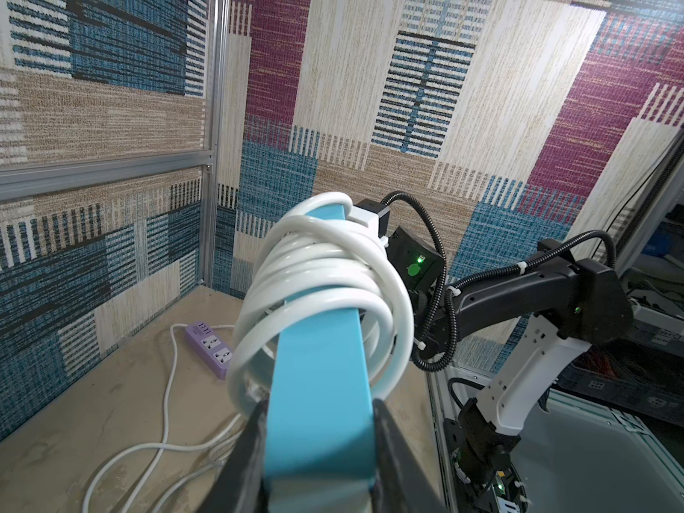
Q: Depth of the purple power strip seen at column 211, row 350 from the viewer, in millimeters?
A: I'd estimate 627 mm.
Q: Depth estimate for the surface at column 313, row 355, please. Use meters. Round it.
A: The surface at column 313, row 355 sits about 0.10 m away.
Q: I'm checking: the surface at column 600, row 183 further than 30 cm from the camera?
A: yes
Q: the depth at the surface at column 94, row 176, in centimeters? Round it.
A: About 44 cm.
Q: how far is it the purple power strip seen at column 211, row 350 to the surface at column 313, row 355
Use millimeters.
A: 621 mm or so.
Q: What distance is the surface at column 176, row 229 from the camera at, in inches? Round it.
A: Somewhere near 29 in.
